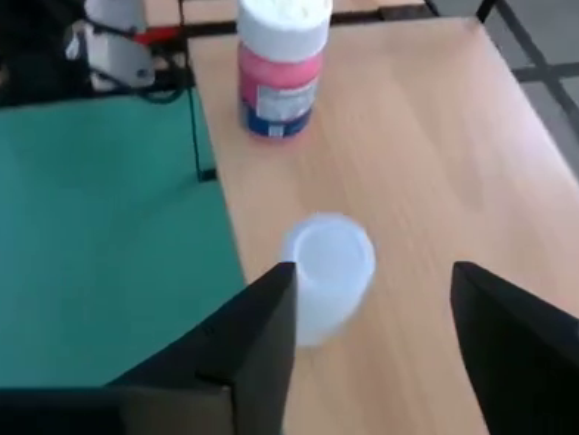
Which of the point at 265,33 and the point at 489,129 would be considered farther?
the point at 489,129

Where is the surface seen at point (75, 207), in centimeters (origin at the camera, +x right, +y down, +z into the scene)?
(-15.9, -0.8, 37.8)

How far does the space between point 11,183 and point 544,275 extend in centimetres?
37.1

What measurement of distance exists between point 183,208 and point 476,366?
1.054 feet

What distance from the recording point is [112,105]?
0.420m

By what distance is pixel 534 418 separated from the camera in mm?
70

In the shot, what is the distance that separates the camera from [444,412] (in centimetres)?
19.5

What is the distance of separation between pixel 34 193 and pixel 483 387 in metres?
0.372

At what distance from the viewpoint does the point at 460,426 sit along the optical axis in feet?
0.631

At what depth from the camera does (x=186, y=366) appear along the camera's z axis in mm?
64

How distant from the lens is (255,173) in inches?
9.43

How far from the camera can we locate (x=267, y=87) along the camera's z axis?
0.703 ft

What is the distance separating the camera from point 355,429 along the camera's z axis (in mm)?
189

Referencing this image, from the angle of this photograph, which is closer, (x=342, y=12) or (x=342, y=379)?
(x=342, y=379)

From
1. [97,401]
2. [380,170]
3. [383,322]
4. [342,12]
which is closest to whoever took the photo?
[97,401]

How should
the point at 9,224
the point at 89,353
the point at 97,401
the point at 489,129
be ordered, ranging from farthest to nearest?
1. the point at 9,224
2. the point at 89,353
3. the point at 489,129
4. the point at 97,401

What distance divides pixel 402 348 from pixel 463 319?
11.6cm

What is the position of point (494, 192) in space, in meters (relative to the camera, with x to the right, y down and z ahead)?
(0.111, -0.014, 0.250)

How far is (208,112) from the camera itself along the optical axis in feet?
0.836

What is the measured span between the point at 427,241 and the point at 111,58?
1.077 feet

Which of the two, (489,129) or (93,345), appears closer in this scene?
(489,129)

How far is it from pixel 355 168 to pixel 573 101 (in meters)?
1.840

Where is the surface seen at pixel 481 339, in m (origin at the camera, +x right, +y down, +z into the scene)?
(0.036, 0.023, 0.088)
